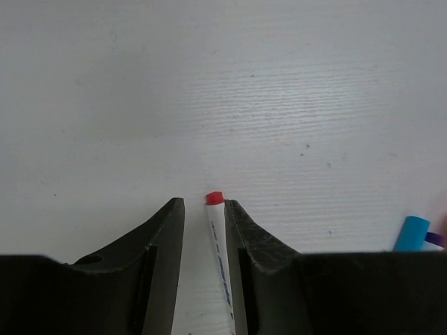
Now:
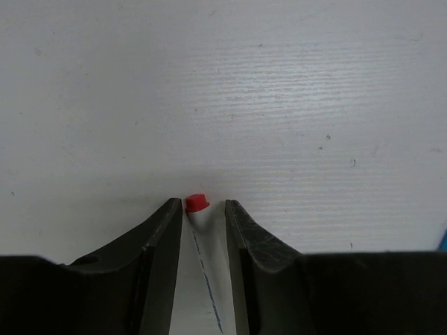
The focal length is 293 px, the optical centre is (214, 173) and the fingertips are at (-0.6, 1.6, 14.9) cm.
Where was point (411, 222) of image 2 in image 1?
[377, 212]
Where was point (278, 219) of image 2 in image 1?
[270, 212]
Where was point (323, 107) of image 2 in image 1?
[303, 122]
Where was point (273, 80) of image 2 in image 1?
[263, 102]
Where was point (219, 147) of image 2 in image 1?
[221, 155]
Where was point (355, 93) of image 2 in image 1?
[327, 111]
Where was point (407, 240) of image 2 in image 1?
[375, 227]
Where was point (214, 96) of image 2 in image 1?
[217, 115]
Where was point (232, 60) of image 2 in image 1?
[230, 87]
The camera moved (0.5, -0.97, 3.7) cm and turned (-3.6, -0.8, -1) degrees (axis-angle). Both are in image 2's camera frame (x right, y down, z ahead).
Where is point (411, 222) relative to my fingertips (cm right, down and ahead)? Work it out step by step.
Match in image 1: (377, 212)
Lens distortion: small
With the camera's turn undone = (377, 212) rotated by (3.6, 0.8, 1) degrees = (381, 196)
Shift in x = 381 − 411 = -30 px
Pixels from centre = 381 − 214 = 167 px
Depth = (focal length × move right − pixels from centre × move ahead) / shift = (293 × 0.5 − 167 × 3.7) / (-30) = (146.5 − 617.9) / (-30) = -471.4 / (-30) = 15.7 cm
Right of the camera ≈ 10.7 cm
Down from the camera ≈ 2.7 cm
From the fingertips = (right, down, depth) − fingertips = (10.7, 2.7, 15.7) − (-0.6, 1.6, 14.9) = (11.3, 1.1, 0.8) cm
Between the fingers? no
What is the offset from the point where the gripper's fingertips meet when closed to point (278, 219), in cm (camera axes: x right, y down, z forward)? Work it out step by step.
Match in image 1: (270, 212)
Lens distortion: small
With the camera's turn undone = (270, 212) rotated by (3.6, 0.8, 1) degrees = (273, 194)
Shift in y = 194 − 219 = -25 px
Pixels from centre = 194 − 173 = 21 px
Depth = (focal length × move down − pixels from centre × move ahead) / shift = (293 × (-0.97) − 21 × 3.7) / (-25) = (-284.21 − 77.7) / (-25) = -361.91 / (-25) = 14.5 cm
Right of the camera = (x − centre x) × depth / focal length = (278 − 214) × 14.5 / 293 = 3.2 cm
Down from the camera = (y − centre y) × depth / focal length = (219 − 173) × 14.5 / 293 = 2.3 cm
From the fingertips = (right, down, depth) − fingertips = (3.2, 2.3, 14.5) − (-0.6, 1.6, 14.9) = (3.8, 0.7, -0.4) cm
Between the fingers? maybe
